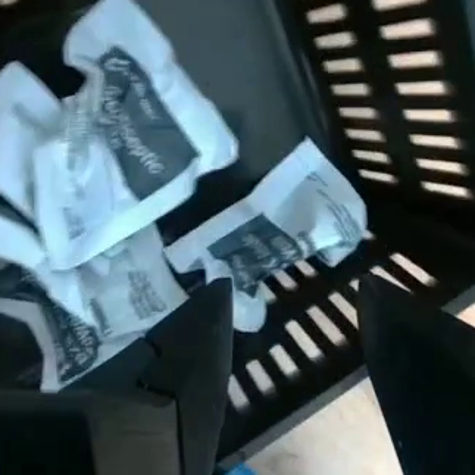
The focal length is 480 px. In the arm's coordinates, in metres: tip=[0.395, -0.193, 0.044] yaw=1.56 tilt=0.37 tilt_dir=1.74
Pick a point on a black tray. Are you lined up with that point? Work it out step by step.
Black tray: at (408, 121)
Spot straight below the gripper: (267, 270)
Gap right in the image: about 0.032 m
Gap up in the image: about 0.037 m
Image right, in the arm's axes = (cos(yaw), sin(yaw)) = (cos(1.56), sin(1.56)) = (0.011, 1.000)
Image up, in the arm's axes = (-sin(yaw), cos(yaw)) = (-1.000, 0.011)
Move = gap right * image right + gap up * image up = 0.032 * (0.011, 1.000) + 0.037 * (-1.000, 0.011) = (-0.037, 0.032) m
Target = tip + move = (0.395, -0.193) + (-0.037, 0.032) = (0.358, -0.161) m
Length of the move = sqrt((-0.037)^2 + 0.032^2) = 0.049 m
Lined up (within 0.02 m)? 0.049 >= 0.02, so no
